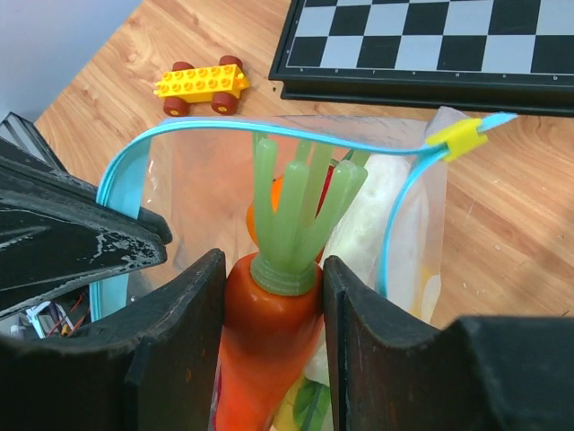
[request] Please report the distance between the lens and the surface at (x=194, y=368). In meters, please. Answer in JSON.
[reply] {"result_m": 0.092}
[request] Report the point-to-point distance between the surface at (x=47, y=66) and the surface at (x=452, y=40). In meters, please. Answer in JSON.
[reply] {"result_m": 0.551}
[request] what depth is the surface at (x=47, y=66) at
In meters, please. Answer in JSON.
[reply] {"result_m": 0.562}
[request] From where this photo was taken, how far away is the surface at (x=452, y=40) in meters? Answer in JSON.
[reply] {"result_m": 0.330}
